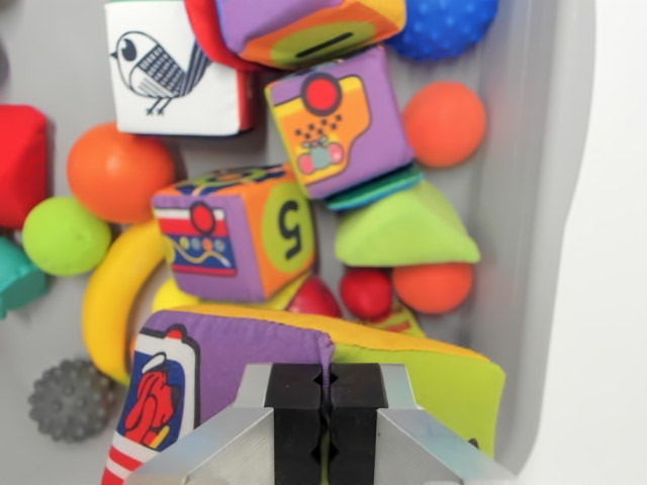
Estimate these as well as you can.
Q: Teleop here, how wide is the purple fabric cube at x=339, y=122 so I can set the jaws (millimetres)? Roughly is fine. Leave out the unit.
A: 75
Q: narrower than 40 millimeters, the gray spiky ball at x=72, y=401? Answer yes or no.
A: no
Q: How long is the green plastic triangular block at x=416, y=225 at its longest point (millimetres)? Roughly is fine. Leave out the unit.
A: 86
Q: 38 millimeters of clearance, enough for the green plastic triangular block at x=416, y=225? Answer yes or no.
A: no
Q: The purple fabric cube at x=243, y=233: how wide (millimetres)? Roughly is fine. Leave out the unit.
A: 106
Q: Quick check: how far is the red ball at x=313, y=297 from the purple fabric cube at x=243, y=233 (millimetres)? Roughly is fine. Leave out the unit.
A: 93
